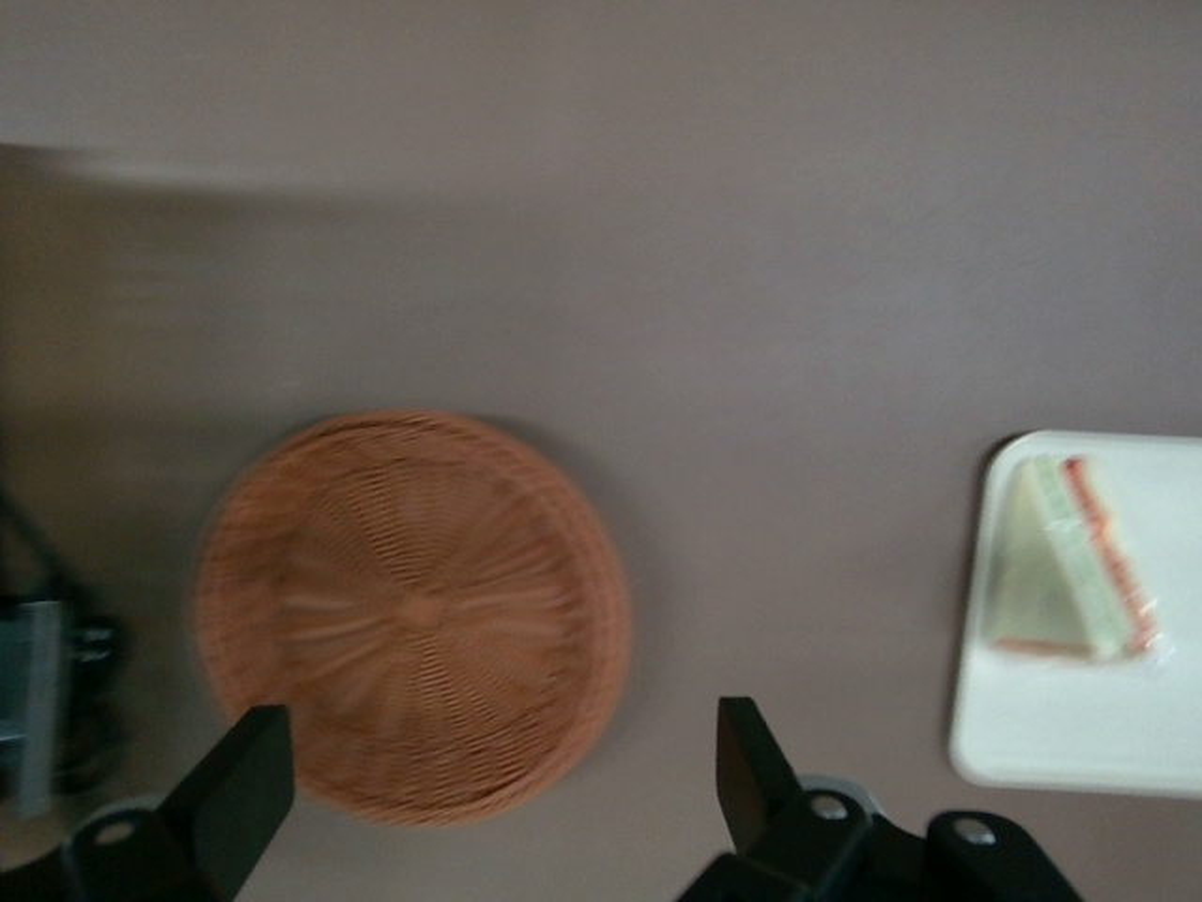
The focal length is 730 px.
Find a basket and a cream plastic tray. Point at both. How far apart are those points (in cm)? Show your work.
Basket: pixel (410, 583), depth ≈ 53.4 cm
Cream plastic tray: pixel (1037, 722), depth ≈ 54.3 cm
Offset across the image ≈ 47.9 cm
Depth offset = 54.3 − 53.4 = 0.9 cm
Total distance = √(offset across the image² + depth offset²) = √(47.9² + 0.9²) = 47.9 cm
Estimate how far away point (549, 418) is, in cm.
52.3
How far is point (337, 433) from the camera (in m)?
0.469
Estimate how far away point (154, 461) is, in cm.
53.3
